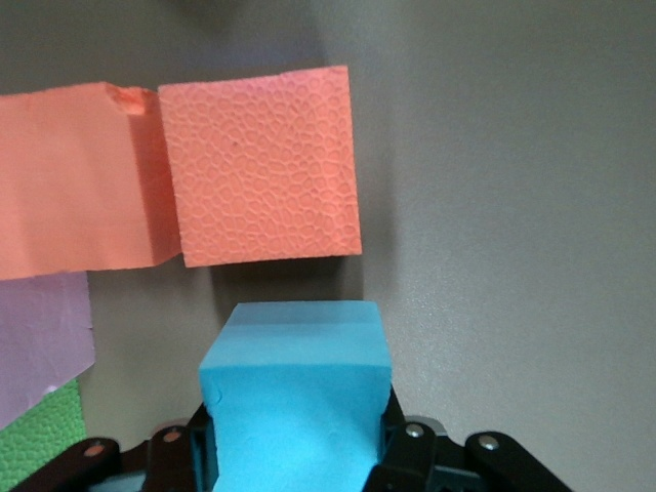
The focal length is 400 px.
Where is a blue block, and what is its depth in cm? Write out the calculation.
Pixel: (297, 373)
Endpoints: (203, 396), (388, 396)
Apparent span = 388 - 203 = 185 px
Real span: about 5.6 cm
Distance = focal length * real span / apparent span = 400 * 5.6 / 185 = 12.1 cm
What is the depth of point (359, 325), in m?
0.150
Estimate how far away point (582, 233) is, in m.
0.189
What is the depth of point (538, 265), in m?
0.193
